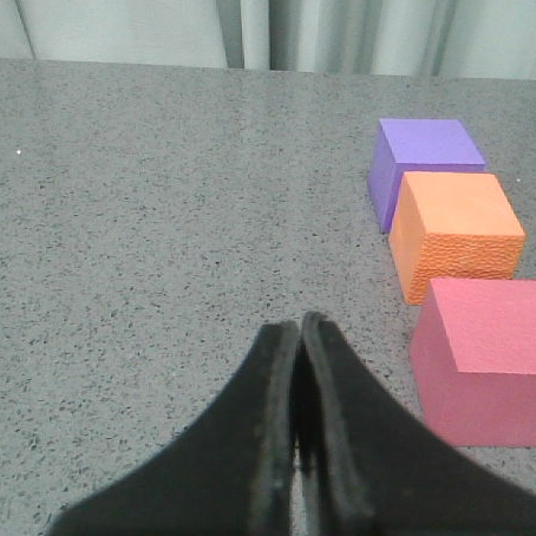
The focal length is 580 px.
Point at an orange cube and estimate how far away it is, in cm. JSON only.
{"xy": [455, 228], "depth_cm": 32.8}
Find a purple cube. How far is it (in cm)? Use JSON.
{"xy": [431, 145], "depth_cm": 40.1}
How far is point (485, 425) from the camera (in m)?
0.276
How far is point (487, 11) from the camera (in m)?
0.610
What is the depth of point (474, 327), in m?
0.271
